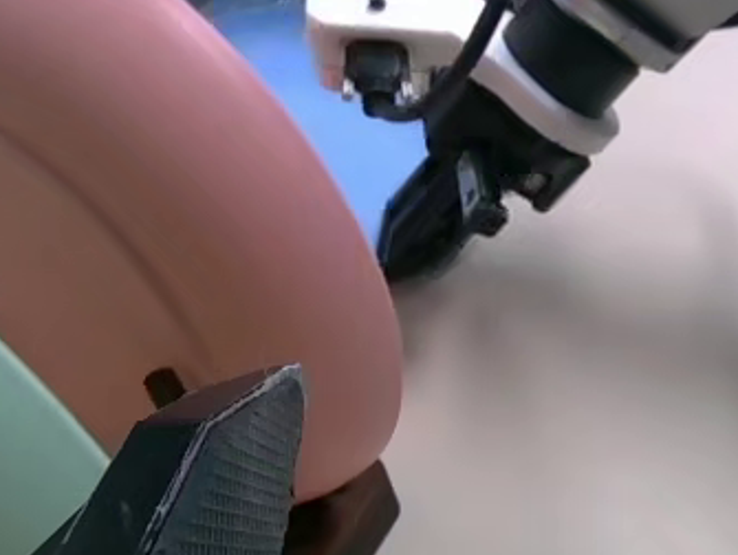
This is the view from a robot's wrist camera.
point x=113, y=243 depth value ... 0.214 meters
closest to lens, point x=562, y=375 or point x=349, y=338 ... Point x=349, y=338
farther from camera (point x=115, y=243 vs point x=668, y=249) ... Point x=668, y=249
